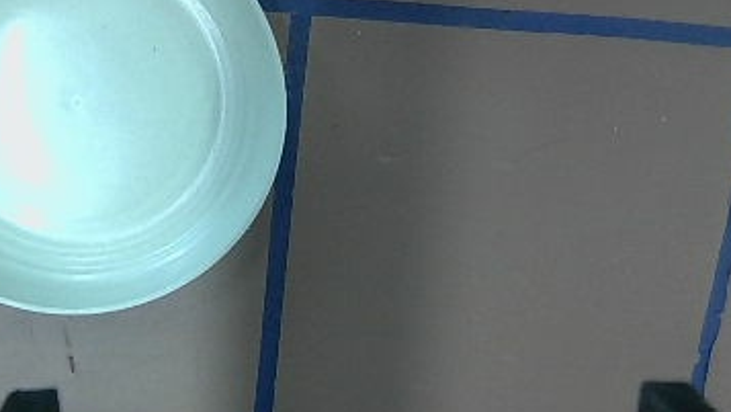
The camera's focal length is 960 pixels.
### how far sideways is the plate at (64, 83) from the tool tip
120 mm to the left

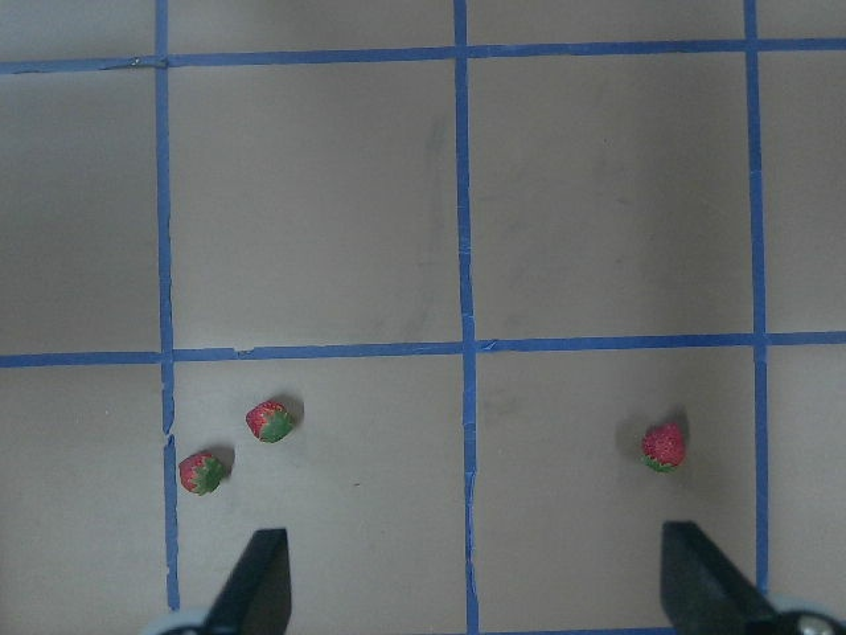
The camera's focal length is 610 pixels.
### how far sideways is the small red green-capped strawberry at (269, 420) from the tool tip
134 mm to the left

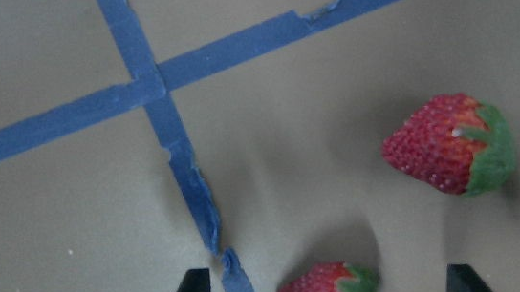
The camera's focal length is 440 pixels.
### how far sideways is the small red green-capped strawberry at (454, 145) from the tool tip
34 mm to the right

